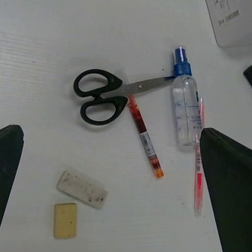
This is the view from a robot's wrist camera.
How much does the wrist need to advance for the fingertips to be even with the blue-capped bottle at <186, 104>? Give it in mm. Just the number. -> 149
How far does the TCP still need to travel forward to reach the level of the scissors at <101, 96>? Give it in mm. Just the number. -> 134
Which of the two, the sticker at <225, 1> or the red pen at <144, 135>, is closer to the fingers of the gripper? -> red pen
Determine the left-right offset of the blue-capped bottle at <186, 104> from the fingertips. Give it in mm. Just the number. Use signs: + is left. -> -88
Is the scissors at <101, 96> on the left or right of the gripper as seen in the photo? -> left
